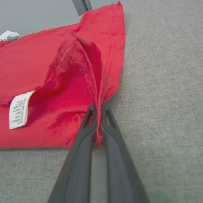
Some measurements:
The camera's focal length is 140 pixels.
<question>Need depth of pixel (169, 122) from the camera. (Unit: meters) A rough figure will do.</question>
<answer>The depth is 0.11 meters.</answer>
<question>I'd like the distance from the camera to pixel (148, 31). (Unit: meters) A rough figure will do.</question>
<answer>Roughly 0.17 meters.</answer>
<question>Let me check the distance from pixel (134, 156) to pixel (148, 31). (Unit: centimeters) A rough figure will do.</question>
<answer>Somewhere around 15 centimeters.</answer>
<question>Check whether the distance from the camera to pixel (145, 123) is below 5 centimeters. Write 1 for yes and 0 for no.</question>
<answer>0</answer>
